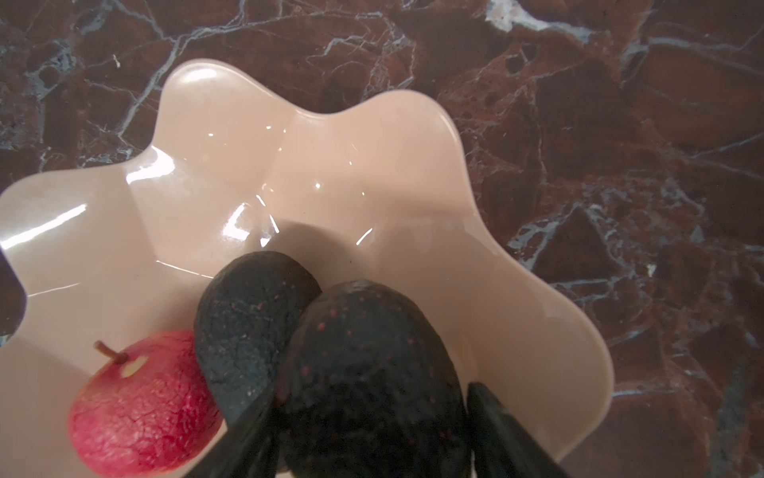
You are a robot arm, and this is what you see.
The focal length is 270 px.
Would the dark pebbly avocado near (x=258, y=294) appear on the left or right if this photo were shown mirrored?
right
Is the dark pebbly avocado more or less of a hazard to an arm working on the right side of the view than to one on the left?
less
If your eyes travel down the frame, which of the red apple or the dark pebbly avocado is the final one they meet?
the red apple
